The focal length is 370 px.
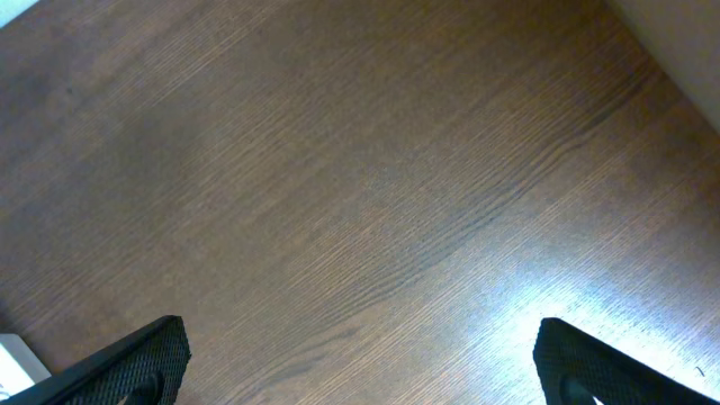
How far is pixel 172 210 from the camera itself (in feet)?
1.07

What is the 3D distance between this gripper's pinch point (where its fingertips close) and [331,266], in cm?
23.1

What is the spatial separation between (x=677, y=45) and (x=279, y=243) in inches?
15.17

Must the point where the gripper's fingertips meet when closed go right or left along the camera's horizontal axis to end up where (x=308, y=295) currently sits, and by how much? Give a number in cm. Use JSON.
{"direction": "left", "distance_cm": 4.2}

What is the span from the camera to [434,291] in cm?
32.3

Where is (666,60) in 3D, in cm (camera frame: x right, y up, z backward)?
(28.2, 12.8, -32.9)

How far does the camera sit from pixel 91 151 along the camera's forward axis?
32.9 cm

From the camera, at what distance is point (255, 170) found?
12.94 inches

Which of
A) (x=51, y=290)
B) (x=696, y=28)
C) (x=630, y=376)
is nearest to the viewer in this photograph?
(x=630, y=376)

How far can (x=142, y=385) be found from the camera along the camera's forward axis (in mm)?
78

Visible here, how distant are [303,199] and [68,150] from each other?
22.0cm

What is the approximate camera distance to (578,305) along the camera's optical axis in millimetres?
322

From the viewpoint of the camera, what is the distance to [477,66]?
336 mm

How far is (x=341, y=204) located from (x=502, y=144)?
6.14 inches

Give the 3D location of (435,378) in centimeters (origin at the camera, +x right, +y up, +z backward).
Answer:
(6.9, -15.5, -31.7)

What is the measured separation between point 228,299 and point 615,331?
0.34 meters

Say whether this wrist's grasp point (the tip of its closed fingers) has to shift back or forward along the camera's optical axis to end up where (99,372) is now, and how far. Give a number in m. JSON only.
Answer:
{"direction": "back", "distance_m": 0.030}

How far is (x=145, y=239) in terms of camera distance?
0.32 meters

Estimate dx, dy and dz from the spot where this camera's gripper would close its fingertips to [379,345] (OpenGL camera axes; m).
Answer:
(0.020, -0.092, -0.224)

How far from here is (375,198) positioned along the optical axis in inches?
12.90

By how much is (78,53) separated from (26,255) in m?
0.19

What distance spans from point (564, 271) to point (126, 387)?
343 mm

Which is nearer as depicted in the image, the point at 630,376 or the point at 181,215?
the point at 630,376

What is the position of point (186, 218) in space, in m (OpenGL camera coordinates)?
(-0.153, -0.016, -0.325)

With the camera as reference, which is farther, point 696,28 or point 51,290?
point 51,290

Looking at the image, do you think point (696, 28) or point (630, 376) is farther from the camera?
point (696, 28)

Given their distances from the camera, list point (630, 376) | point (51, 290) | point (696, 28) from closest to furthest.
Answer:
1. point (630, 376)
2. point (696, 28)
3. point (51, 290)
